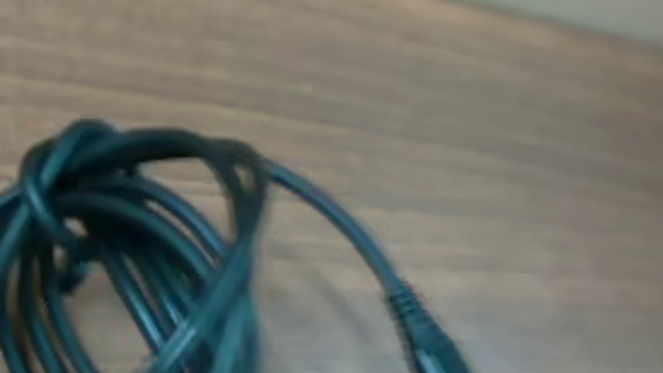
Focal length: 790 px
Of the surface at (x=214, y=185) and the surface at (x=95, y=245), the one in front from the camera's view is the surface at (x=95, y=245).
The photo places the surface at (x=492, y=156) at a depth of 422mm.
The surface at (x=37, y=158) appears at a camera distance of 235mm.
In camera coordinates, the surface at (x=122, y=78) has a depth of 322mm.
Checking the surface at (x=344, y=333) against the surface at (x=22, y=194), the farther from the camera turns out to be the surface at (x=344, y=333).
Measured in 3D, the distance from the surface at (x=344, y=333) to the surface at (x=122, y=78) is 140mm.
